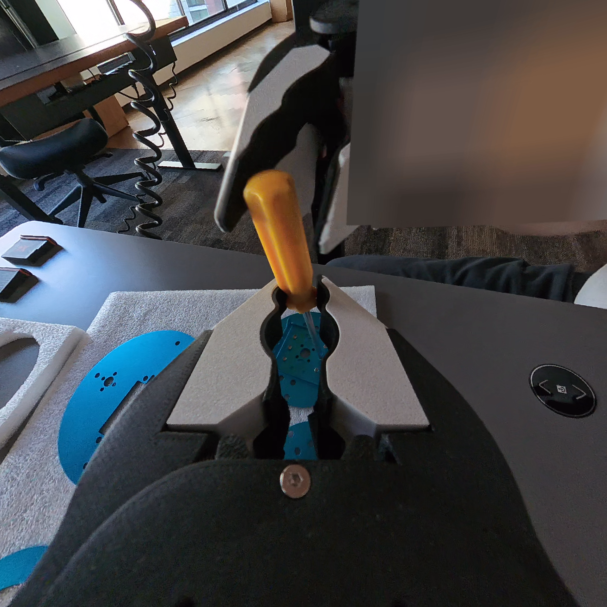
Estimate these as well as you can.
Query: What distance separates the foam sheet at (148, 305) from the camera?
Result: Roughly 0.259 meters
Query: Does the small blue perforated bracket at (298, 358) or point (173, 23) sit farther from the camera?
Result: Point (173, 23)
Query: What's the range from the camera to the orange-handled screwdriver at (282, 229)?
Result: Roughly 0.088 meters
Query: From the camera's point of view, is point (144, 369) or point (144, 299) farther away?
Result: Point (144, 299)
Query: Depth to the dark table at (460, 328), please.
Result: Roughly 0.202 meters
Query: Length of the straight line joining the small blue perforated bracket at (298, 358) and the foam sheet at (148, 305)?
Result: Roughly 0.170 meters
